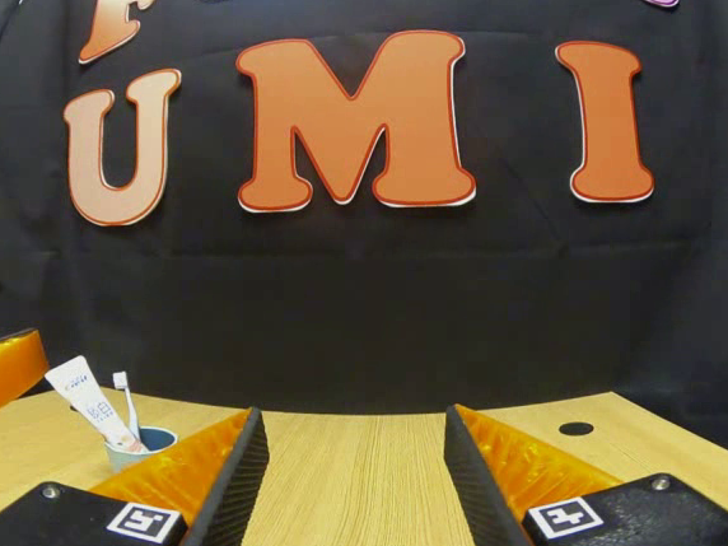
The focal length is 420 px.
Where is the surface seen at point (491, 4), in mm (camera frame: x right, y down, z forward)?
(195, -438, 450)

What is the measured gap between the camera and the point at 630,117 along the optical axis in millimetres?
461

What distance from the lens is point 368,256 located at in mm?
536

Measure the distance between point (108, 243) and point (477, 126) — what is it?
1.923 feet

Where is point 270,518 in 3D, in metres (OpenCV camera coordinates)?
(-0.086, 0.274, 0.321)

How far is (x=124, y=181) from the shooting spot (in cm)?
53.6

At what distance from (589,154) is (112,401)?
867 mm

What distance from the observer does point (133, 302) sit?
57.5cm

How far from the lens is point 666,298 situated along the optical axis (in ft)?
1.70

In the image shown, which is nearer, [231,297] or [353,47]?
[353,47]

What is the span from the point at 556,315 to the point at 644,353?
202 mm

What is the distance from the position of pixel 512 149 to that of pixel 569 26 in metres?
0.26

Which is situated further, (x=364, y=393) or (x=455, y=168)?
(x=364, y=393)

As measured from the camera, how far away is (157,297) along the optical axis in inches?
22.47

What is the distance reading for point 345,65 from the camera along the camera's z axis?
47.6 cm

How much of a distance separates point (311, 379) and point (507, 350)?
29.2 centimetres

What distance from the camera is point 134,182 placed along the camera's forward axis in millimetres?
530

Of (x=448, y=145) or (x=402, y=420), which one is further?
(x=402, y=420)

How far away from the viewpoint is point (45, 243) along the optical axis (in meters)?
0.56

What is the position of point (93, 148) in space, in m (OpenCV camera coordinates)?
(-0.439, -0.221, 0.524)

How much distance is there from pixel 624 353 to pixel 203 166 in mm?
723
